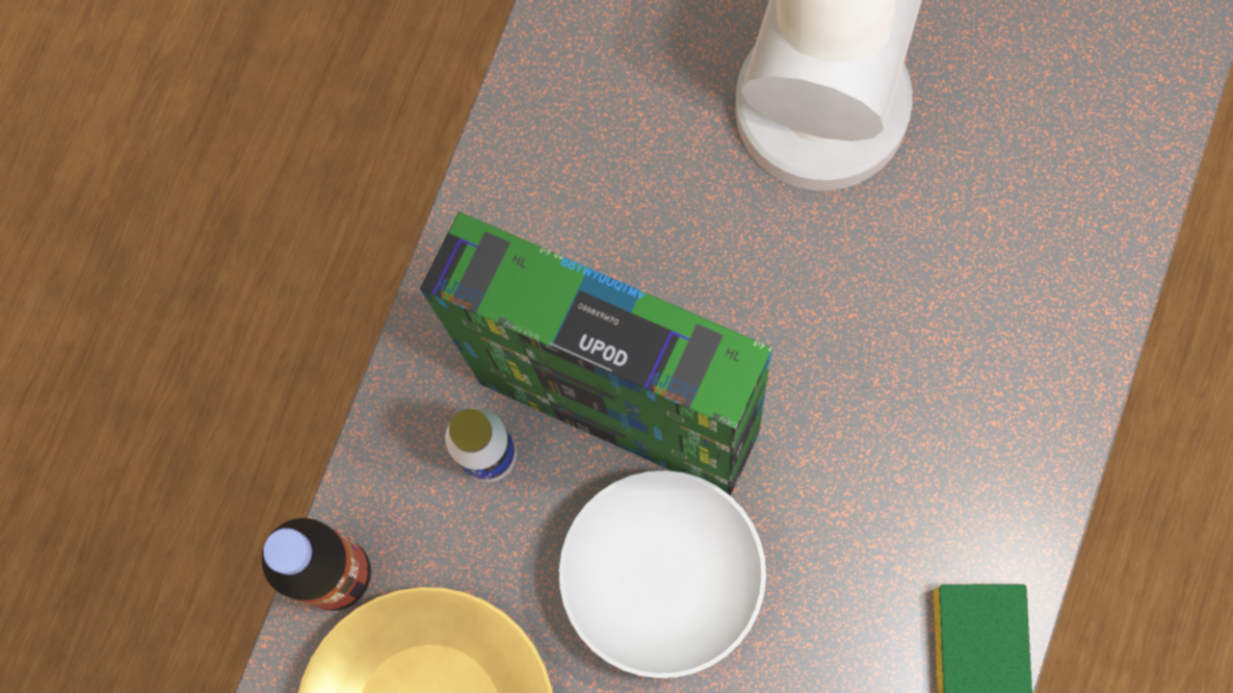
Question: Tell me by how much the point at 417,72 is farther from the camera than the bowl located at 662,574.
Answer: 1.11m.

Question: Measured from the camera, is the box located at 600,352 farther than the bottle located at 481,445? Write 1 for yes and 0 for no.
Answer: 0

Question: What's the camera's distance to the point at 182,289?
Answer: 2.39m.

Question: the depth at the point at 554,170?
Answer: 1.41m.

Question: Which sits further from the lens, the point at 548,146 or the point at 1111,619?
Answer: The point at 1111,619.

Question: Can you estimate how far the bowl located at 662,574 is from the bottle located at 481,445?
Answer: 0.18m.

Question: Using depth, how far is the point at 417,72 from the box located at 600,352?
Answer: 1.45m.

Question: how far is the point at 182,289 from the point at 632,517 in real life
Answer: 1.23m.

